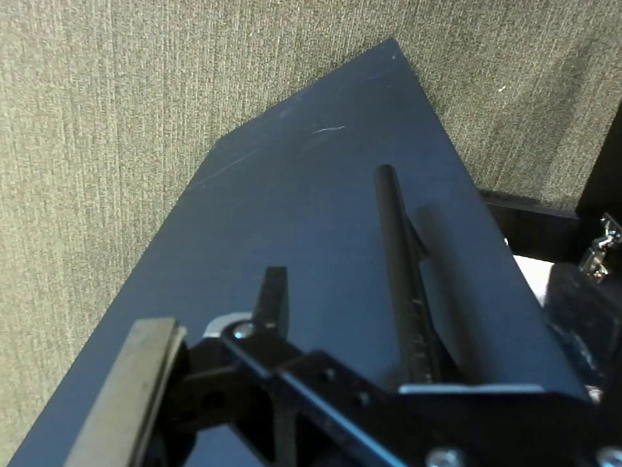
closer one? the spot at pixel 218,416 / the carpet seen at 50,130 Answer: The spot at pixel 218,416.
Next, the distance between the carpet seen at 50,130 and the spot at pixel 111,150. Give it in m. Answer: 0.111 meters.
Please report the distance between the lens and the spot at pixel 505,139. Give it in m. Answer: 0.800 meters.
